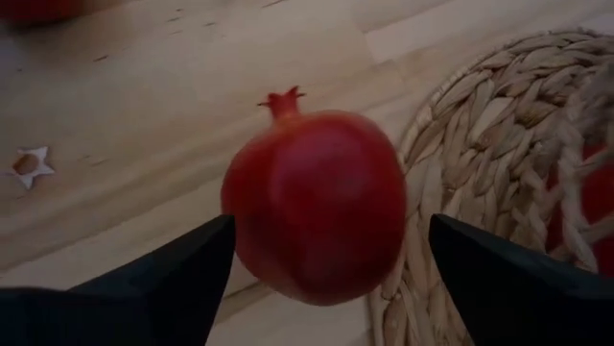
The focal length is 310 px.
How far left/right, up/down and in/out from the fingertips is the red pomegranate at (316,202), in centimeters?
Left by 0.8 cm, then up by 1.2 cm, then back by 0.5 cm

